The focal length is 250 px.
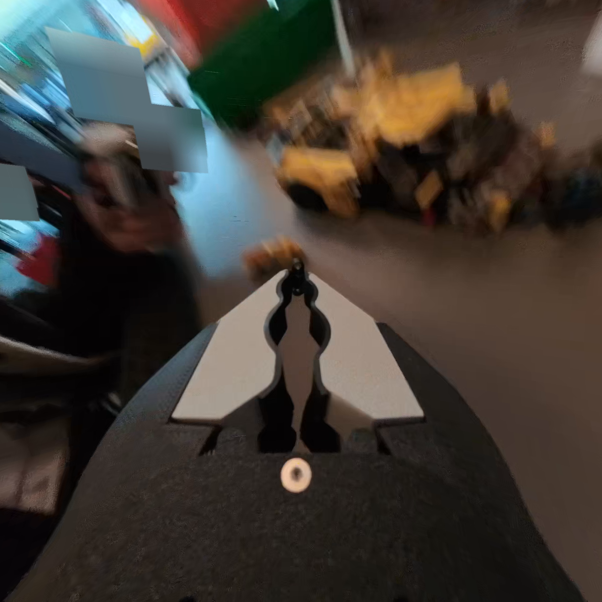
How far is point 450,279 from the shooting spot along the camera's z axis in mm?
182

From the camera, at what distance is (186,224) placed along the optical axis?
0.407m

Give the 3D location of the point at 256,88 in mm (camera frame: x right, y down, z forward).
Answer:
(-83, -397, 471)

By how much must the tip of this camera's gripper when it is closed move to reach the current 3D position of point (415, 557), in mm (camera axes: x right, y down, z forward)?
(19, 56, -112)

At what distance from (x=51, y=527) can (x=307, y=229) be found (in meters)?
0.364

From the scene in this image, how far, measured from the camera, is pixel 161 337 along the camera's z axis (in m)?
0.260

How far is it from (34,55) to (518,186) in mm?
6372

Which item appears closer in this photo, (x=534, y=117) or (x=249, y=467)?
(x=249, y=467)

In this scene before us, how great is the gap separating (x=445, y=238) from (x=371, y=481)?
199 mm

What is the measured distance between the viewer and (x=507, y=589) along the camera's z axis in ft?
0.122

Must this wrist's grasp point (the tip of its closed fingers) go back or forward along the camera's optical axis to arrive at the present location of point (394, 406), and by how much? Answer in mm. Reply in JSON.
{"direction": "back", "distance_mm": 86}

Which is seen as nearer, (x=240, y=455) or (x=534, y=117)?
(x=240, y=455)

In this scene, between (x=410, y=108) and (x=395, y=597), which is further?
(x=410, y=108)

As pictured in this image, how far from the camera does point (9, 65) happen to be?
3.583m

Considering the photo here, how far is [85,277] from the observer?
0.337 m

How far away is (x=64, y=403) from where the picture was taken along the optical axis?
1.057 ft

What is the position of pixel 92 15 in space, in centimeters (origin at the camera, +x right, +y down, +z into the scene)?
(-260.4, -356.6, 315.2)

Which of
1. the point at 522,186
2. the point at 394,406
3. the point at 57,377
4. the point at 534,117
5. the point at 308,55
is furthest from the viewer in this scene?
the point at 308,55

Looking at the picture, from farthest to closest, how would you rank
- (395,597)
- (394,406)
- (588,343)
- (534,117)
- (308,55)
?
(308,55) → (534,117) → (588,343) → (394,406) → (395,597)

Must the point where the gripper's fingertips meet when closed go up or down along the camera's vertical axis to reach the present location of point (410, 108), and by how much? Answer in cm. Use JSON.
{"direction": "up", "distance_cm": 12.6}

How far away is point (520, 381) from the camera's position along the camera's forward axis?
0.140m

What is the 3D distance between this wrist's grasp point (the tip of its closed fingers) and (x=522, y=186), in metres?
0.162

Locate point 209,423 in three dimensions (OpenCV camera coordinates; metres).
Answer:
(-0.023, 0.031, 0.063)

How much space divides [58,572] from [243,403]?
39 millimetres

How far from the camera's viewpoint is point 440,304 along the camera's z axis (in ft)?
0.580

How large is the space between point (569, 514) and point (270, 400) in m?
0.150

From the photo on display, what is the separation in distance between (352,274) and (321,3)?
1.722 ft
